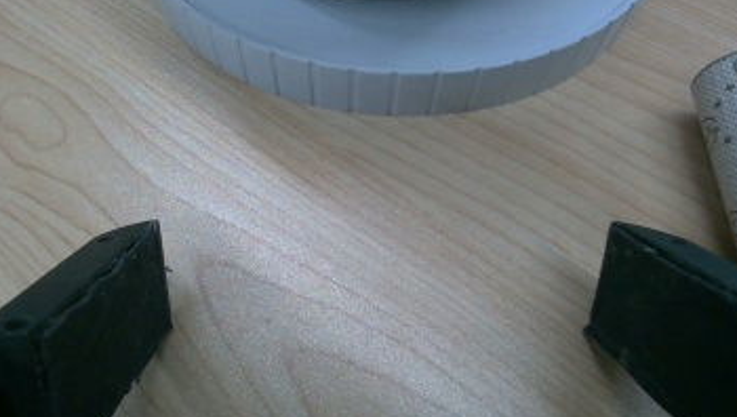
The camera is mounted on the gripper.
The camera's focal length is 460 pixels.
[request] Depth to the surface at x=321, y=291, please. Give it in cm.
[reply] 9.8 cm.
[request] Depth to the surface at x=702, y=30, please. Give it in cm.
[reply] 14.2 cm.
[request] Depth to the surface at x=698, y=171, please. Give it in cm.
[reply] 11.8 cm.
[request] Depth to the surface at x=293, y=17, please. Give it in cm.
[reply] 11.9 cm.
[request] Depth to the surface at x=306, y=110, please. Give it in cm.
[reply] 12.1 cm.
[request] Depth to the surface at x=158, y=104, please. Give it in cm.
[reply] 12.0 cm.
